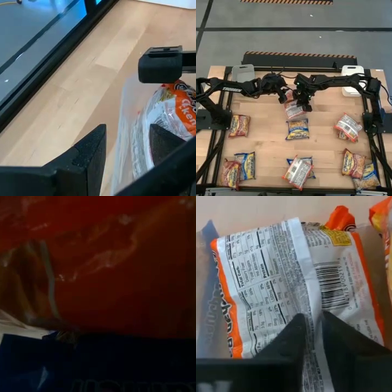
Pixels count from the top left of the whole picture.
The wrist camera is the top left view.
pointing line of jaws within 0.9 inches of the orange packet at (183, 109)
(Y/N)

N

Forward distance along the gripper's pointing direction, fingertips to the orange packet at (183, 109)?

1.0 inches ahead.

